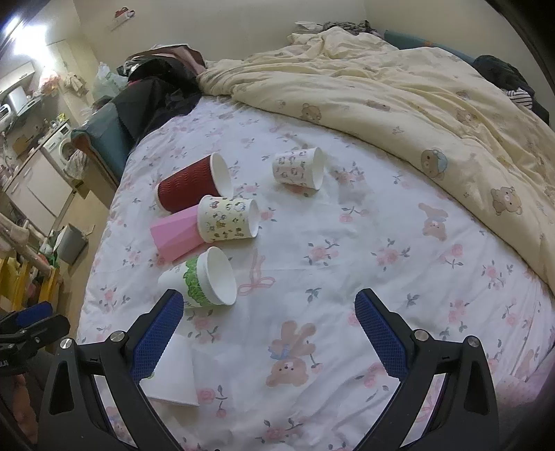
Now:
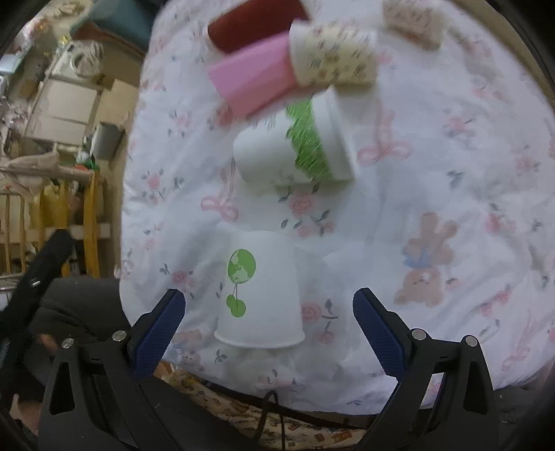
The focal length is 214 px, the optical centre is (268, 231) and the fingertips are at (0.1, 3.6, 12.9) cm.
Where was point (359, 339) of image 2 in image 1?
[245, 413]
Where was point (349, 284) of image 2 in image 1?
[232, 375]
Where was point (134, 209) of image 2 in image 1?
[91, 310]
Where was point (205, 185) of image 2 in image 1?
[143, 304]
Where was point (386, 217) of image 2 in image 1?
[255, 329]
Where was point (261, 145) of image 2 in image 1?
[172, 282]
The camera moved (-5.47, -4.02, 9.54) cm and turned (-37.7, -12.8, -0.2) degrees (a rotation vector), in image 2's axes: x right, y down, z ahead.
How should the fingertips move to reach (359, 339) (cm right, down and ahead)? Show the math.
In image 1: (245, 413)
Lens distortion: too large to triangulate
Depth by eye ≈ 15.3 cm
Right of the camera ≈ 7.7 cm
Down from the camera ≈ 9.2 cm
Offset = (right, down, depth) - fingertips = (7.7, 9.2, 15.3) - (0.1, 3.6, 12.9) = (7.6, 5.6, 2.4) cm
If I closed now, would that point be between the fingertips? no
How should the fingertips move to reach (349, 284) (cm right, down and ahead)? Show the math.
In image 1: (232, 375)
Lens distortion: too large to triangulate
Depth by eye ≈ 16.5 cm
Right of the camera ≈ 6.7 cm
Down from the camera ≈ 4.5 cm
Offset = (right, down, depth) - fingertips = (6.7, 4.5, 16.5) - (0.1, 3.6, 12.9) = (6.6, 0.9, 3.6) cm
If I closed now, would that point be between the fingertips? no
